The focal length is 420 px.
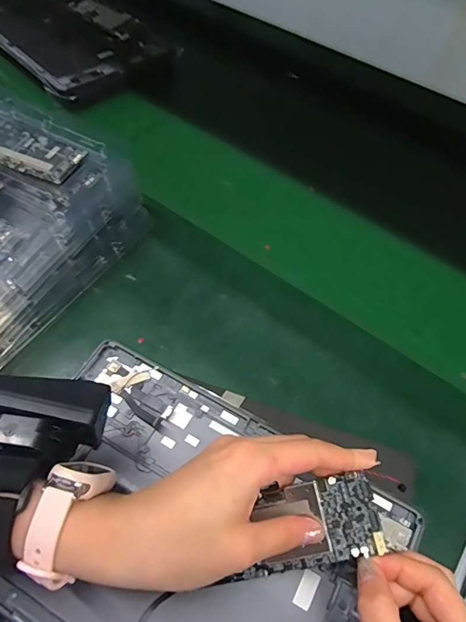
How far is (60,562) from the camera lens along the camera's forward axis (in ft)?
0.61

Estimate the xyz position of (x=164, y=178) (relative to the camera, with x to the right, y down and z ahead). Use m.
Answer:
(-0.069, -0.134, 0.441)

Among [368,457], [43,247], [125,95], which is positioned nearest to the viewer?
[368,457]

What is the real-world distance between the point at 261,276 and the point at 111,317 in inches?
5.37

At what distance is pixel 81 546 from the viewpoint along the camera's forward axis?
189 mm

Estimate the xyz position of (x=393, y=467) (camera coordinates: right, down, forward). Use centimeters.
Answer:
(11.5, 11.2, 28.8)

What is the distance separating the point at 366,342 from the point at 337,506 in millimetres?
158

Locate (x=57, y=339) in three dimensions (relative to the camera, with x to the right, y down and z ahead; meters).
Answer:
(-0.145, 0.025, 0.361)

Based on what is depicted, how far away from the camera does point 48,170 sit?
1.228 ft

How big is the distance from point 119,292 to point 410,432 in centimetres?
27.4

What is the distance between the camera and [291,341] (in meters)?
0.36

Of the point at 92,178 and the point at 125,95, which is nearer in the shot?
the point at 92,178

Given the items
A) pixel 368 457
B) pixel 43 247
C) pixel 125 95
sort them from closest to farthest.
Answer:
pixel 368 457, pixel 43 247, pixel 125 95

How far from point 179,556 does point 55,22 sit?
72.8cm

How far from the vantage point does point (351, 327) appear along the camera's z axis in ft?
1.19

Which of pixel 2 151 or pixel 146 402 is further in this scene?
pixel 2 151

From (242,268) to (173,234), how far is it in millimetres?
78

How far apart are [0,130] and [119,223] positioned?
134mm

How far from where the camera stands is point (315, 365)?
1.140ft

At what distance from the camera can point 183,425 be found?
297mm

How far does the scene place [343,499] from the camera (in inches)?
9.15

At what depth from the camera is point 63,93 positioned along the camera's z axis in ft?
1.73

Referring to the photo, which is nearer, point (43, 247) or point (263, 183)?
point (43, 247)
